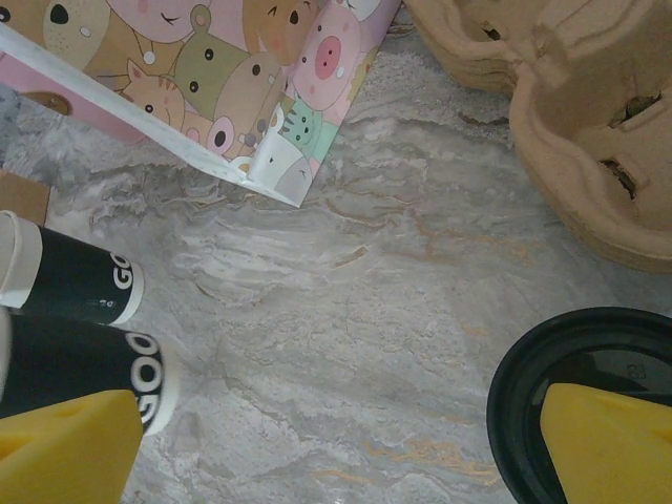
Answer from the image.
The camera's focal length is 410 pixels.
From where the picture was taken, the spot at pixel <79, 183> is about 497 millimetres away.
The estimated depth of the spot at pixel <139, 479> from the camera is 318 millimetres.
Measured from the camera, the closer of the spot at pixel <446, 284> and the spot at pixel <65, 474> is the spot at pixel <65, 474>.
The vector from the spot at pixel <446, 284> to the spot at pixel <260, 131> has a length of 143 millimetres.
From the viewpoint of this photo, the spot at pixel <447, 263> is 236 millimetres away.
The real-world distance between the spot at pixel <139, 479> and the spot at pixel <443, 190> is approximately 316 millimetres.
